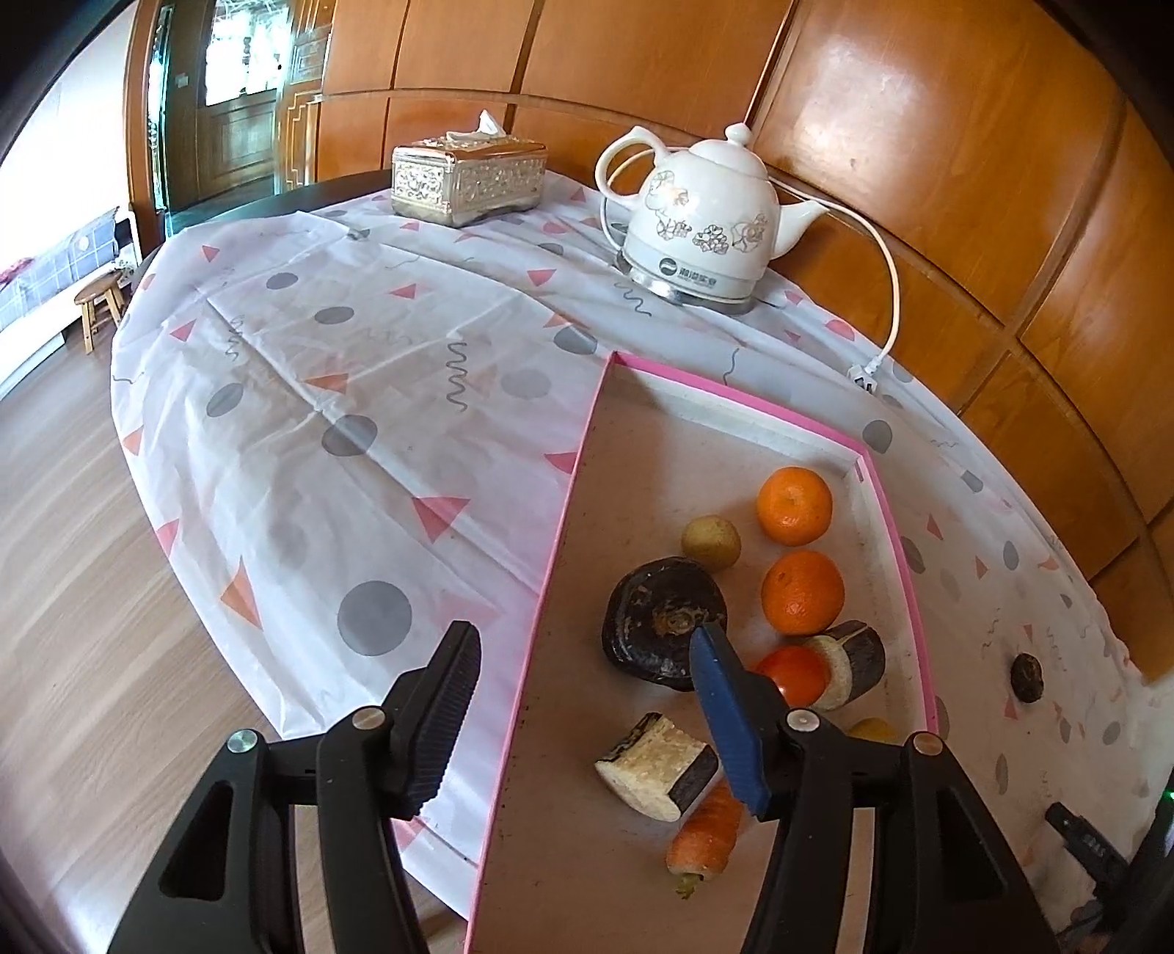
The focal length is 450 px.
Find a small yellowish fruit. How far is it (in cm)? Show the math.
Location: (710, 542)
Edge pixels: (686, 525), (739, 559)
Size in pixels = sqrt((739 - 686)^2 + (559 - 525)^2) = 63 px
Real size ≈ 2.8 cm
Distance = focal length * real size / size in pixels = 450 * 2.8 / 63 = 20.0 cm
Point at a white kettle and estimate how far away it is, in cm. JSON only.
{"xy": [705, 212], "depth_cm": 32.6}
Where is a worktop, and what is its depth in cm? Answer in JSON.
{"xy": [309, 410], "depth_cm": 21.0}
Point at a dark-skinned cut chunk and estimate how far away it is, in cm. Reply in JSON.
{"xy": [852, 661], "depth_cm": 15.0}
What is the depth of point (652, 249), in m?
0.373
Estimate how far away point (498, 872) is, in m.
0.109
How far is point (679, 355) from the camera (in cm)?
32.2
